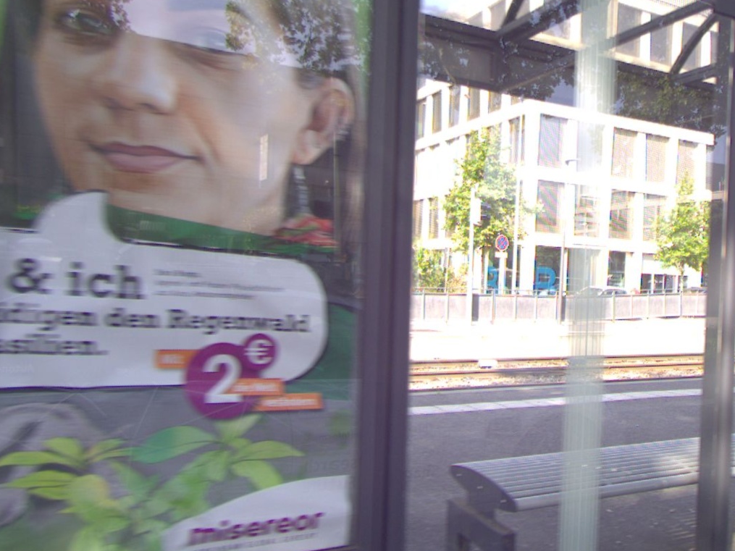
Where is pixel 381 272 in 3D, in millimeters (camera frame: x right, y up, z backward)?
(45, 6, -2040)

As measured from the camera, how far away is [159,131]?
6.18 ft

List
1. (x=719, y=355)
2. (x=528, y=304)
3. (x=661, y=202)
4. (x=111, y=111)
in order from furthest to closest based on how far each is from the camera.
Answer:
(x=661, y=202) → (x=528, y=304) → (x=719, y=355) → (x=111, y=111)

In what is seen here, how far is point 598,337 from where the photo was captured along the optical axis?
236 cm

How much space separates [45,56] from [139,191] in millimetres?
336

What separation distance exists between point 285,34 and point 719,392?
6.31 ft

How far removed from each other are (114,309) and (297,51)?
78cm

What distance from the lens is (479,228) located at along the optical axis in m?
31.3

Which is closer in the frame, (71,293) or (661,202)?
(71,293)

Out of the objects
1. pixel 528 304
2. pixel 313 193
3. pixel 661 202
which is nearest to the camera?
pixel 313 193

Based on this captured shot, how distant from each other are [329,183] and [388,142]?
21 cm

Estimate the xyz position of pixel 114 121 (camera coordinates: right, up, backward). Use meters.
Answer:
(-0.59, 0.35, -1.86)

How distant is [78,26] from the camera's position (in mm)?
1824

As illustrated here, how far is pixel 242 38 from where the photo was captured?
192 cm

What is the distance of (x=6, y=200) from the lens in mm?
1742

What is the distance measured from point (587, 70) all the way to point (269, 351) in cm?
135

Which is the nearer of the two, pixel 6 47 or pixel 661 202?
pixel 6 47

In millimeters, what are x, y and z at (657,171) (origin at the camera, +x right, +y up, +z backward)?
(19051, 6623, -44806)

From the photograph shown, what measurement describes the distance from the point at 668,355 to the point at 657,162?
35.5 metres

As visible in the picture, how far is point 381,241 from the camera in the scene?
2040 millimetres

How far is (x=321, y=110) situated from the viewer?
1972 millimetres

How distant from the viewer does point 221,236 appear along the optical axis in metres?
1.92
